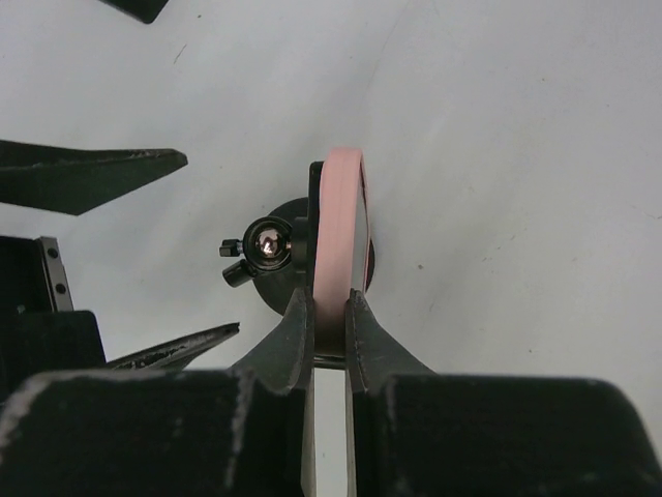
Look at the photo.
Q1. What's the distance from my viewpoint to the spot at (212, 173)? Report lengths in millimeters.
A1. 401 mm

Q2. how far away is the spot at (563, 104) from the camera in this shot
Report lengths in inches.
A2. 15.0 in

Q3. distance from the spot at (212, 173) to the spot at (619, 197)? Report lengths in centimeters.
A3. 38.0 cm

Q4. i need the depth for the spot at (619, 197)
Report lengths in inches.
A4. 14.2 in

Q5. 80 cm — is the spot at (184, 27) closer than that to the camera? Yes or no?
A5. yes

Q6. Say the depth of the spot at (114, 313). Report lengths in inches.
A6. 15.1 in

